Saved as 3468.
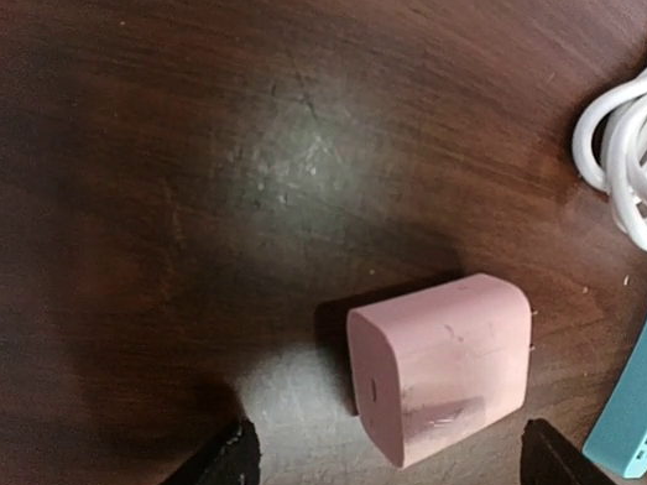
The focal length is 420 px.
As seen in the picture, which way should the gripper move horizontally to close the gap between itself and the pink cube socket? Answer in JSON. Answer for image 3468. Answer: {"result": "right"}
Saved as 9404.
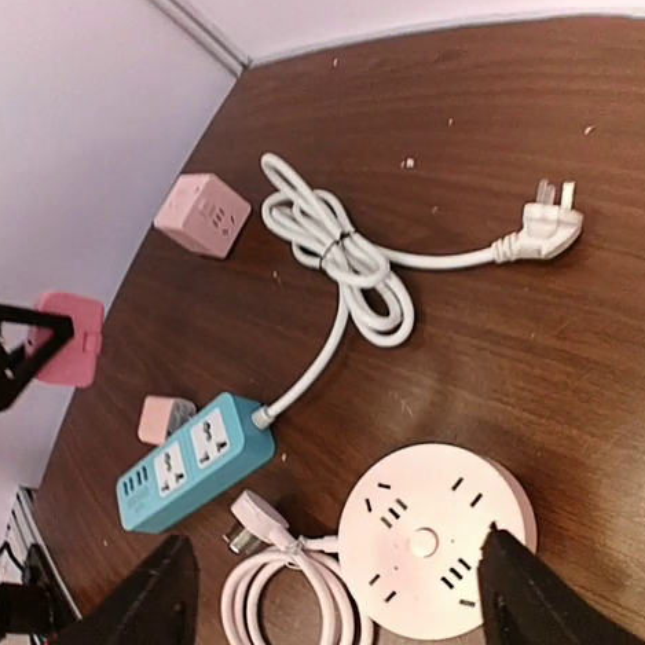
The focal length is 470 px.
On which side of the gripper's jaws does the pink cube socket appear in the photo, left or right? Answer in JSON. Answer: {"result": "left"}
